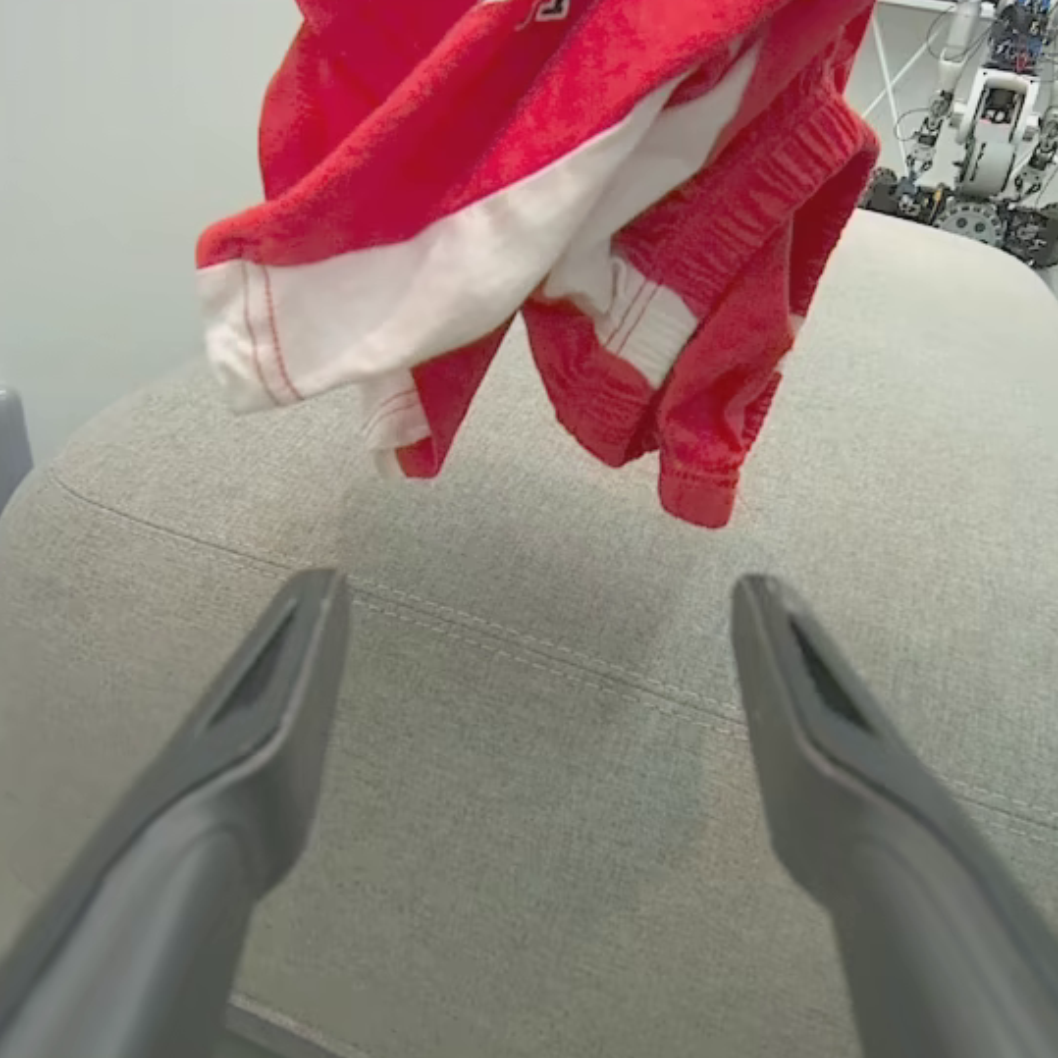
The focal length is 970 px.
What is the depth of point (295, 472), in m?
0.39
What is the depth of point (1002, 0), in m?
2.71
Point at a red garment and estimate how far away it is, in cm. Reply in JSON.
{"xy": [564, 134], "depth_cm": 20.0}
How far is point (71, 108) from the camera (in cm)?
66.2
